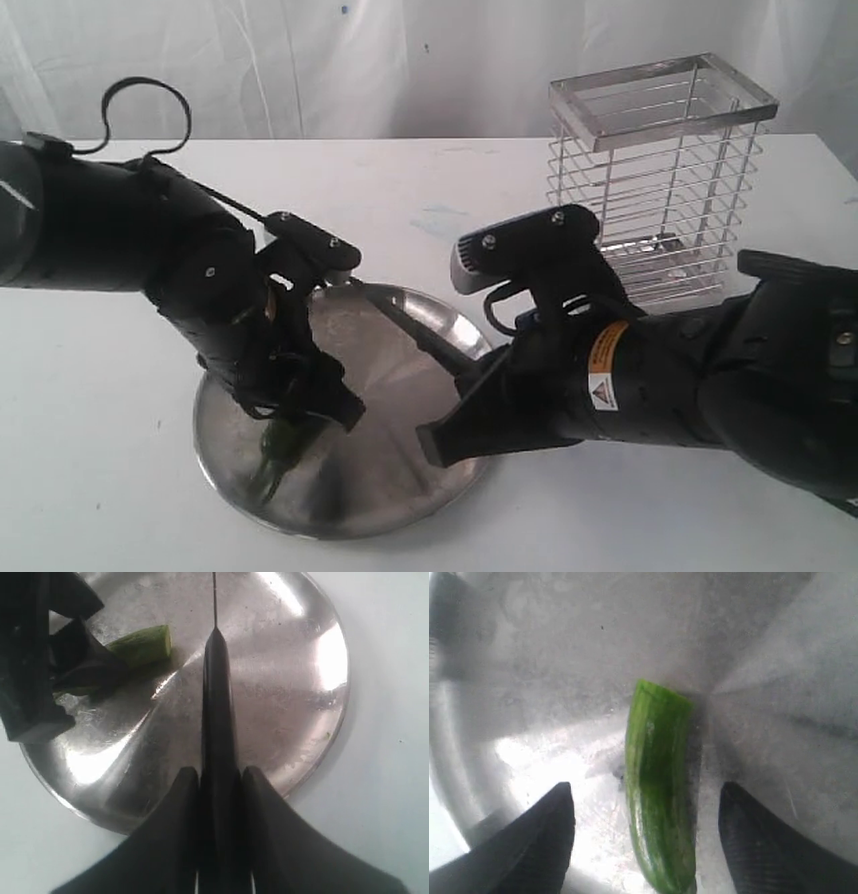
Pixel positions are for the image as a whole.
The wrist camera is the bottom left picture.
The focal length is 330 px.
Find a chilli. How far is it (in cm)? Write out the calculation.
Location: (142, 644)
Opposite edges: (135, 631), (145, 664)
Apparent span = sqrt((145 - 135)**2 + (664 - 631)**2) = 34 px
Real span ~ 2.7 cm
Depth = focal length * real span / apparent span = 330 * 2.7 / 34 = 26.2 cm
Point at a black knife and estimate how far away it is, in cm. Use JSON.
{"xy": [217, 706], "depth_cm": 13.4}
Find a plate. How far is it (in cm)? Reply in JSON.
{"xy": [296, 673], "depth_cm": 26.5}
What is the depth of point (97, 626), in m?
0.30
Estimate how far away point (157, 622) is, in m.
0.30
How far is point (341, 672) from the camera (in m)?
0.26
